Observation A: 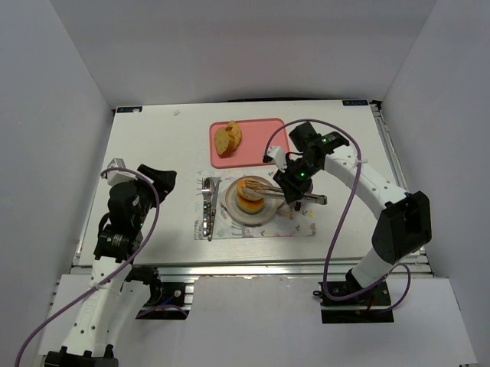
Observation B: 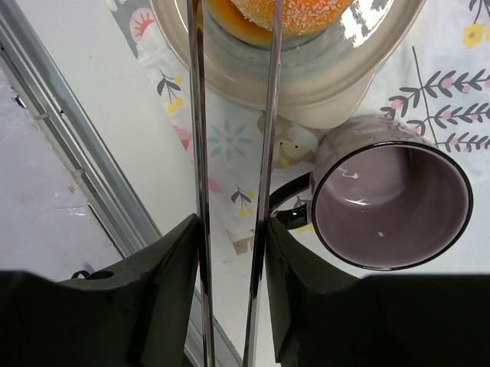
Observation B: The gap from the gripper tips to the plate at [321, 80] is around 0.138 m.
